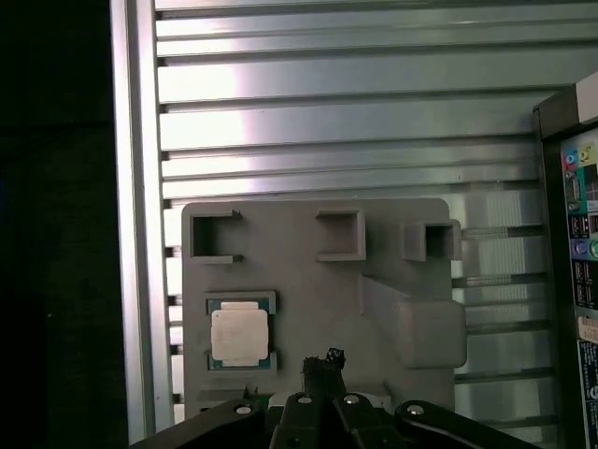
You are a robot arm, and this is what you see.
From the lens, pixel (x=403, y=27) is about 31.2 cm away.
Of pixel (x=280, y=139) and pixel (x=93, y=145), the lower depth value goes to pixel (x=280, y=139).
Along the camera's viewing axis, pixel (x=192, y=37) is 31.0 cm out.
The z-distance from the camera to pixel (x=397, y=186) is 31.0 cm.
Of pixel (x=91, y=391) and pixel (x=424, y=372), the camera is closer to pixel (x=424, y=372).
